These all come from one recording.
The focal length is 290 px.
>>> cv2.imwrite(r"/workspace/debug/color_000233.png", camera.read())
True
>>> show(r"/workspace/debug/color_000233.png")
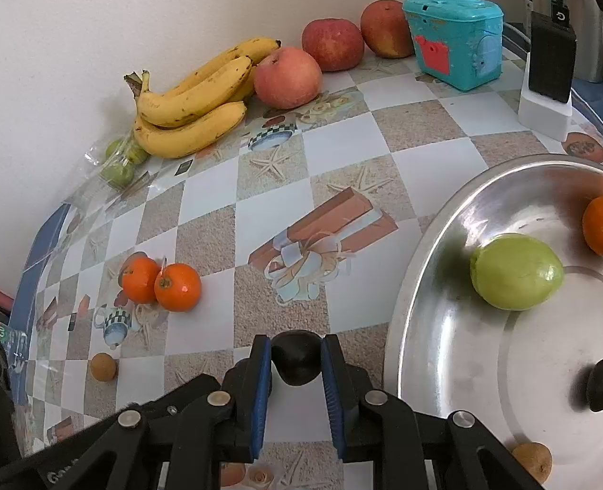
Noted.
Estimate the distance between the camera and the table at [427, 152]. 0.20 meters
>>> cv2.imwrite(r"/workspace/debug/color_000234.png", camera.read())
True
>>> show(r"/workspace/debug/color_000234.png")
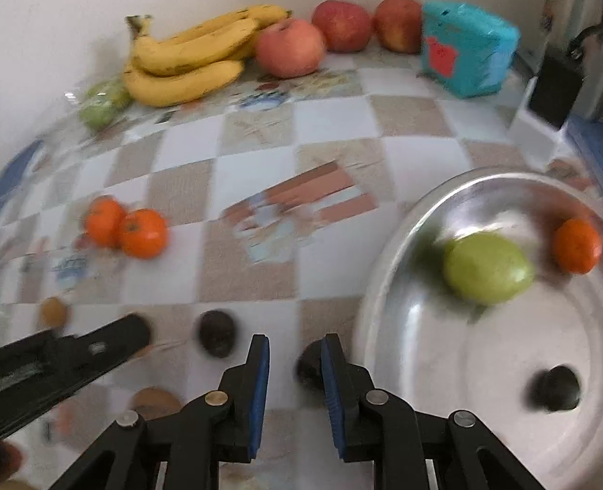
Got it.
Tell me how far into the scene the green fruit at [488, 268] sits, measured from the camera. 0.13 meters
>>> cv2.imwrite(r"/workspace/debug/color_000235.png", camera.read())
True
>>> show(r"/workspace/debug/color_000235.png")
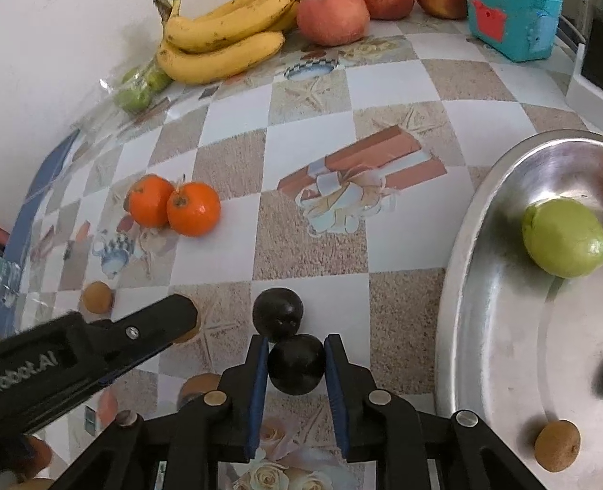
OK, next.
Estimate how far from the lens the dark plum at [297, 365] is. 0.11 meters
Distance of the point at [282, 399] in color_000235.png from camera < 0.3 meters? Yes
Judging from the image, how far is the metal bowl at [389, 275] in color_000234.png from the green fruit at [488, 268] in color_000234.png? 0.06 meters
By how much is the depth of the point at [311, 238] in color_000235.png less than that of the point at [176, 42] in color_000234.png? 0.10 meters
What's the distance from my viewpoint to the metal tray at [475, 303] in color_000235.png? 0.11 meters
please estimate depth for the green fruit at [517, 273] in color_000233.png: 0.11 meters
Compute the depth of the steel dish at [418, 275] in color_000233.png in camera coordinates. 0.13 meters
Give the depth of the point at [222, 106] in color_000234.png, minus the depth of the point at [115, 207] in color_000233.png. -0.08 meters
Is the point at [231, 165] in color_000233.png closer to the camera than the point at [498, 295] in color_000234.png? No
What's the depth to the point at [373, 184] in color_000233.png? 0.20 meters
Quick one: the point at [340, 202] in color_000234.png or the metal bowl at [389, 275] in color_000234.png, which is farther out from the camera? The point at [340, 202] in color_000234.png
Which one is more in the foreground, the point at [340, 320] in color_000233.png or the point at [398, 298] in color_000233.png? The point at [398, 298] in color_000233.png
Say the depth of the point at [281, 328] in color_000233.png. 0.17 meters
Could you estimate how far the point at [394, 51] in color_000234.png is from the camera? 0.29 meters
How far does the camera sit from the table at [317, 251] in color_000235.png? 0.16 meters
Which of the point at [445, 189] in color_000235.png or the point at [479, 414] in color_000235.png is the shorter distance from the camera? The point at [479, 414] in color_000235.png
